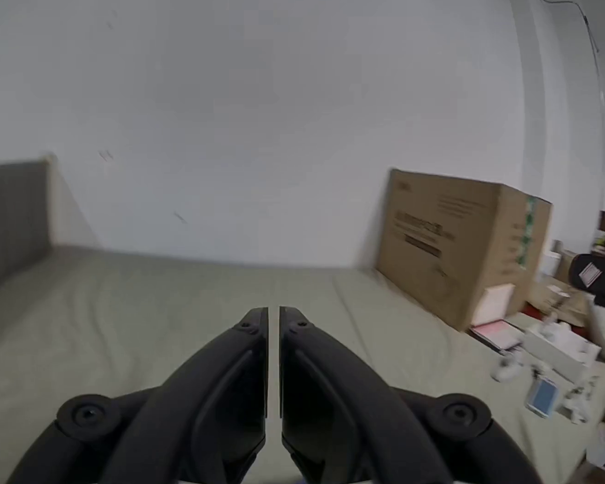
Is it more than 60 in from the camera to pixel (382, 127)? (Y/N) N
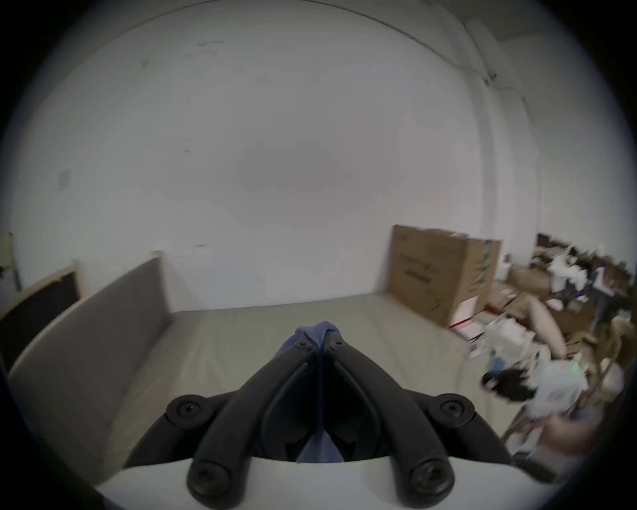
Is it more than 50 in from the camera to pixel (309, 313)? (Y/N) N
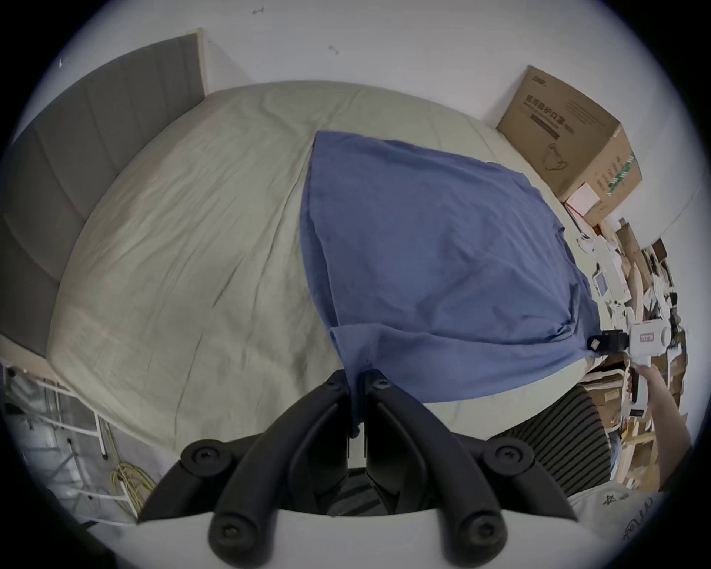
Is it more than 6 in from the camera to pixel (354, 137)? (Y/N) Y
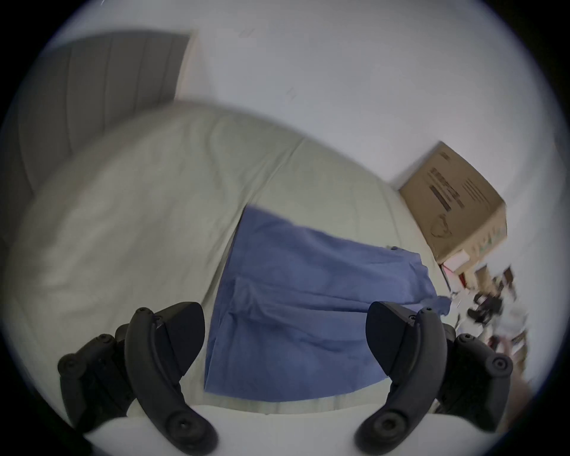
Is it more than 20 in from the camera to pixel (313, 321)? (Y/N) N
